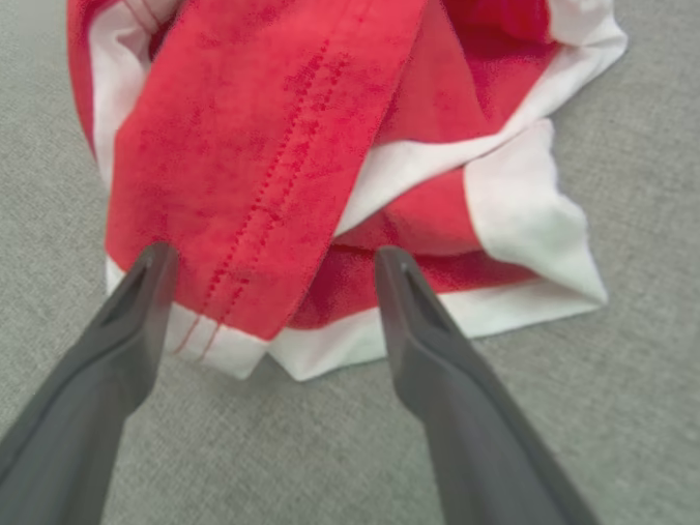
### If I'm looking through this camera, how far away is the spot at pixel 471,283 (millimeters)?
approx. 135 millimeters

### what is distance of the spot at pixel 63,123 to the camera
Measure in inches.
approx. 8.5 inches

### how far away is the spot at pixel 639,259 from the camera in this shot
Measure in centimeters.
approx. 13.9 centimeters

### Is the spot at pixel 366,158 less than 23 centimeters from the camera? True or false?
true

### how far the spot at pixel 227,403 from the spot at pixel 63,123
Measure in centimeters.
approx. 16.6 centimeters

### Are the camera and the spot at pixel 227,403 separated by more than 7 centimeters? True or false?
true

